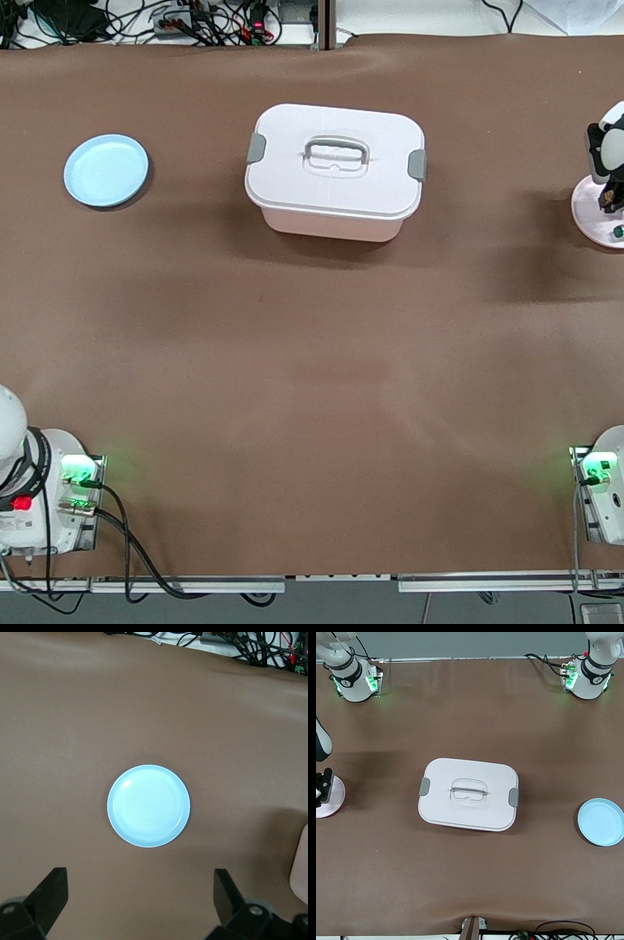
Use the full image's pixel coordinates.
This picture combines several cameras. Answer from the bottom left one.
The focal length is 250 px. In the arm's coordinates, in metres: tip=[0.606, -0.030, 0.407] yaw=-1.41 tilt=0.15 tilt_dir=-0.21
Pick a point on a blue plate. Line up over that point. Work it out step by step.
Blue plate: at (149, 806)
Going straight down, the gripper lands at: (142, 825)
Offset right in the image ≈ 0.016 m
Offset up in the image ≈ 0.043 m
Image right, in the arm's axes = (cos(yaw), sin(yaw)) = (cos(-1.41), sin(-1.41)) = (0.160, -0.987)
Image up, in the arm's axes = (-sin(yaw), cos(yaw)) = (0.987, 0.160)
Move = offset right · image right + offset up · image up = 0.016 · (0.160, -0.987) + 0.043 · (0.987, 0.160) = (0.045, -0.009) m
Goal = tip + move = (0.606, -0.030) + (0.045, -0.009) = (0.651, -0.039) m
Length of the move = √(0.045² + (-0.009)²) = 0.046 m
Lined up before the move (within 0.02 m)? 0.046 ≥ 0.02, so no
